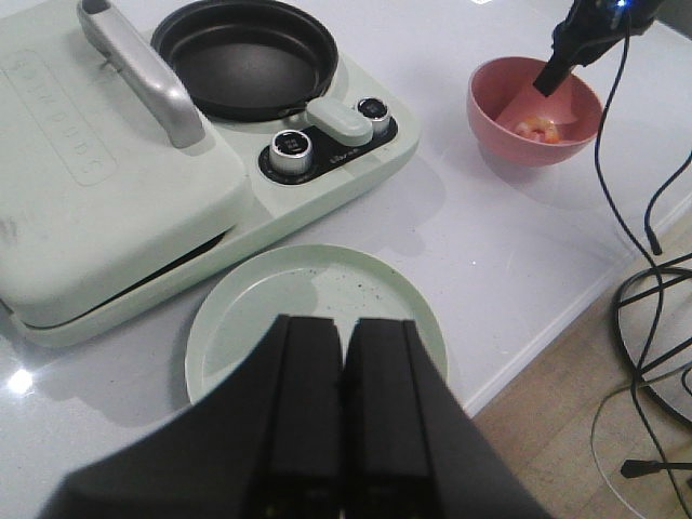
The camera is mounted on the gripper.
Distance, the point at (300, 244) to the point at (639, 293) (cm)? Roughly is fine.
135 cm

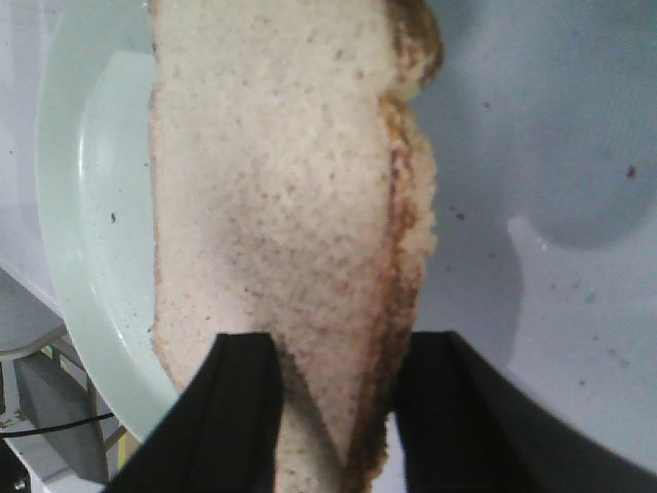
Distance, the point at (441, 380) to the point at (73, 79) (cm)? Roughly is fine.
21 cm

